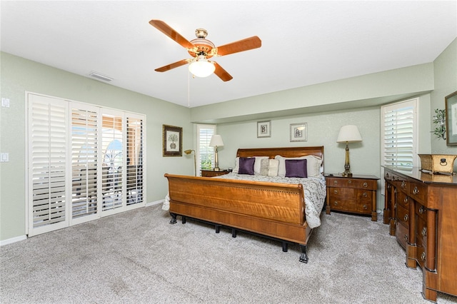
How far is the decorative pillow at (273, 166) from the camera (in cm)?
412.9
